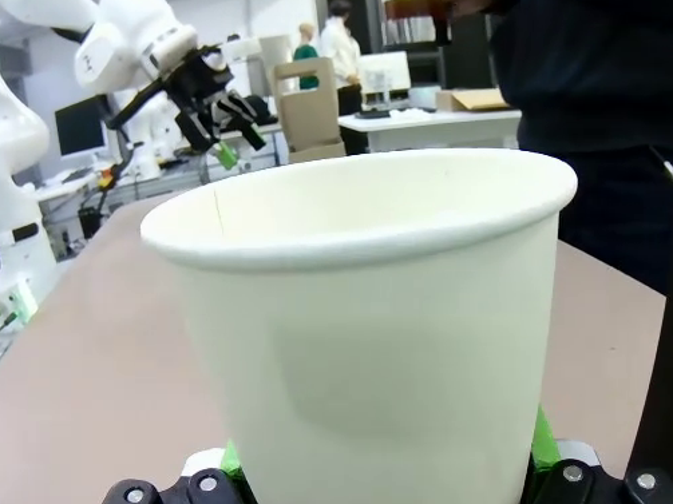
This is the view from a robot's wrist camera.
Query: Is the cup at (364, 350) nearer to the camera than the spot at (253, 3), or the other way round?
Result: The cup at (364, 350).
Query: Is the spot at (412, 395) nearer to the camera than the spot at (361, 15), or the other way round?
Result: The spot at (412, 395).
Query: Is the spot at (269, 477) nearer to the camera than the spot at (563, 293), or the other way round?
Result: The spot at (269, 477).
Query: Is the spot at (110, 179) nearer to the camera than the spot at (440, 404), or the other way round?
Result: The spot at (440, 404).
